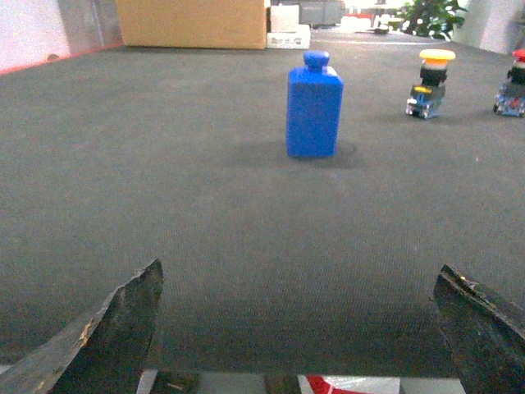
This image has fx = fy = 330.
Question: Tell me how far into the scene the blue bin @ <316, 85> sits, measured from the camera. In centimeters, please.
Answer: 28.5 cm

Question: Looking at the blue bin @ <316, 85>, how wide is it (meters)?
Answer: 0.047 m

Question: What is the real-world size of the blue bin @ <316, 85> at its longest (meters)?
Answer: 0.094 m

